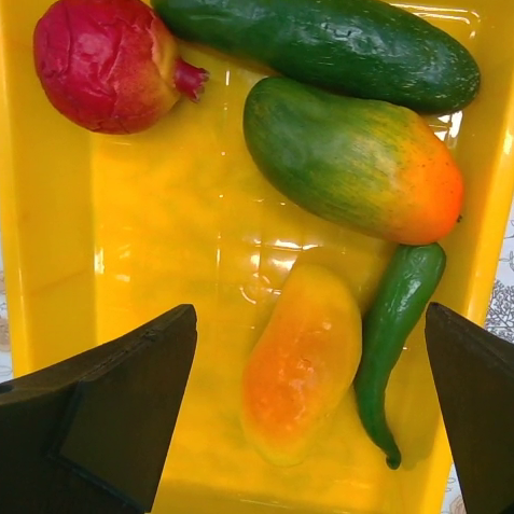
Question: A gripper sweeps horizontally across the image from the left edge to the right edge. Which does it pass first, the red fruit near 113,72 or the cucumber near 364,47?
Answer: the red fruit

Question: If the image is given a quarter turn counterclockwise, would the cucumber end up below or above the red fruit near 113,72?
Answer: above

